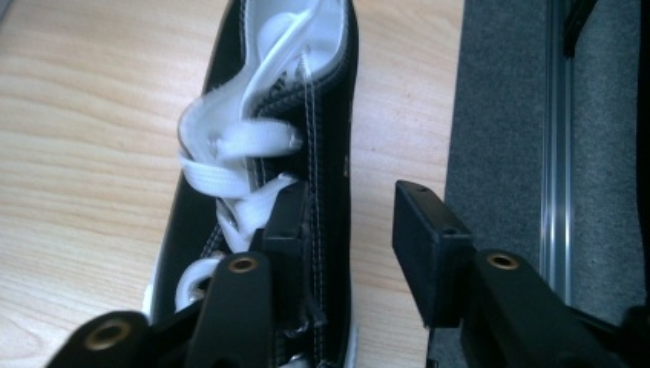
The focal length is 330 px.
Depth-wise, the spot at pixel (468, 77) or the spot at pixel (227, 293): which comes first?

spot at pixel (227, 293)

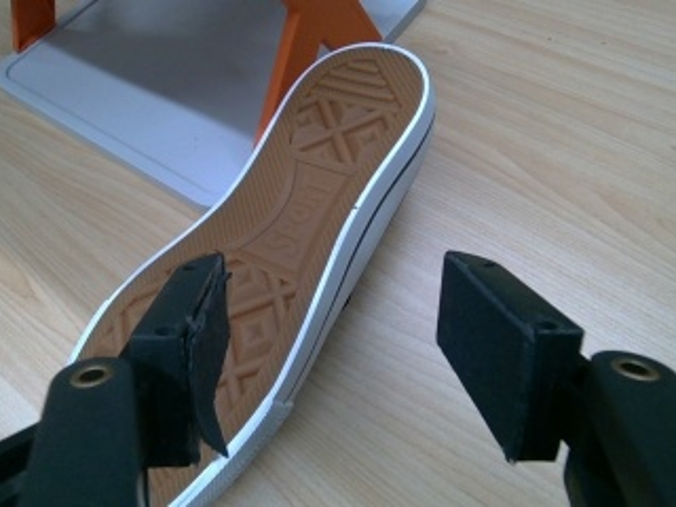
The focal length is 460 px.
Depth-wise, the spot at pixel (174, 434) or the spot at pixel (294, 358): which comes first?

spot at pixel (174, 434)

